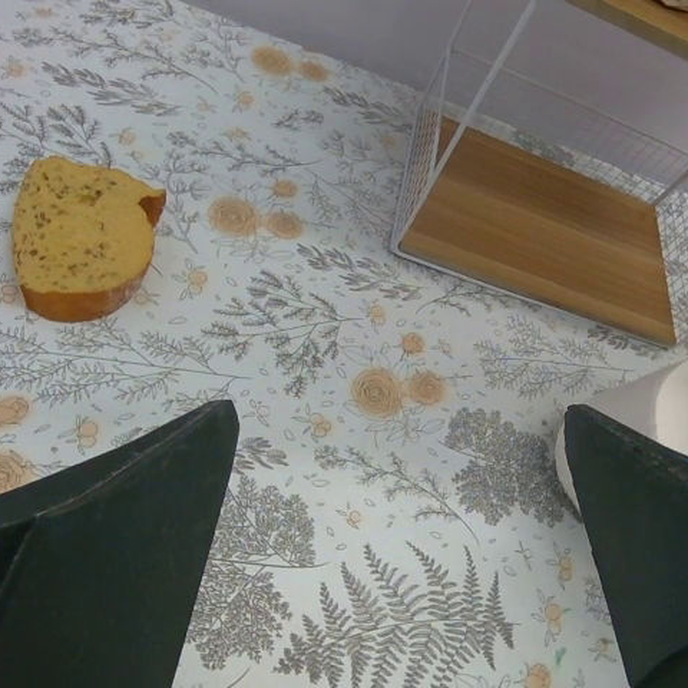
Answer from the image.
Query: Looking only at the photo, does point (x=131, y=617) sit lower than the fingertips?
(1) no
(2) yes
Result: (2) yes
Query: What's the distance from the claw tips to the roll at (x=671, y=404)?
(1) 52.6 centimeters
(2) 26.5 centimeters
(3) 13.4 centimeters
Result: (2) 26.5 centimeters
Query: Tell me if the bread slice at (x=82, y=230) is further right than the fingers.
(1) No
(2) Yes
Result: (1) No
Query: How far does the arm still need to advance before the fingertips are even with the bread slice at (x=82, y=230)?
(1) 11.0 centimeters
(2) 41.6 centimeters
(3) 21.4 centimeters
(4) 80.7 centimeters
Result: (3) 21.4 centimeters
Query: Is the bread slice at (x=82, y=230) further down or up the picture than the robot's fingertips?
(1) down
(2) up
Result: (2) up
